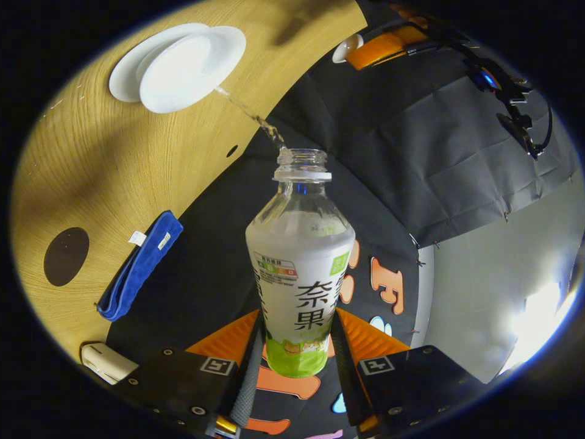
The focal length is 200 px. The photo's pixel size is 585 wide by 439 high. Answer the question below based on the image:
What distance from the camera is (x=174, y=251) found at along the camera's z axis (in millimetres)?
456

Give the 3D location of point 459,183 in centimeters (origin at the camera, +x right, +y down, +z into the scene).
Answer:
(95.2, -24.6, 79.6)

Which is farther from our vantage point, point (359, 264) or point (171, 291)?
point (359, 264)

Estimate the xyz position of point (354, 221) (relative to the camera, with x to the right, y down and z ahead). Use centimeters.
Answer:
(28.3, 1.0, 85.7)

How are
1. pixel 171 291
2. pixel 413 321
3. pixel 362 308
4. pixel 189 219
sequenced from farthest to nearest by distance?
1. pixel 413 321
2. pixel 362 308
3. pixel 189 219
4. pixel 171 291

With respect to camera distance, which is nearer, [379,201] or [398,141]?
[398,141]

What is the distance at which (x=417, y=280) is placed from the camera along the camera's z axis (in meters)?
1.05

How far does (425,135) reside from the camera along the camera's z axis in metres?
0.69

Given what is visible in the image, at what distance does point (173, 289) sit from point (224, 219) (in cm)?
27.3

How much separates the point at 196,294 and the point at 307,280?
465mm

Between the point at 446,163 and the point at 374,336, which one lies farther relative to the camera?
the point at 446,163

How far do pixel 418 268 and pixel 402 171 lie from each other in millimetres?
781

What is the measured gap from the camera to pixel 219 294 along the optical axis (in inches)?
17.84

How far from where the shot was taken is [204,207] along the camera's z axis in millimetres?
548

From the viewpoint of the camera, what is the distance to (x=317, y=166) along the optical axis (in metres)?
0.09

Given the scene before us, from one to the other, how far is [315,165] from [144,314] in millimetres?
539

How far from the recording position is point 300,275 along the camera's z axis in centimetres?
8.0

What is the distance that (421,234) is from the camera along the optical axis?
3.961ft

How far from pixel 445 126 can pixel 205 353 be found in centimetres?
111.1

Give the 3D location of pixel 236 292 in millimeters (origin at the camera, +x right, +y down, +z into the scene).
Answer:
(-152, 221, 477)

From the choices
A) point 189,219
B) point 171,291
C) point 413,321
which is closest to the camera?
point 171,291

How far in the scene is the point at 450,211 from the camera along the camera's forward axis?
3.174ft

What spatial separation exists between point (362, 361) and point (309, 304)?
0.140 feet
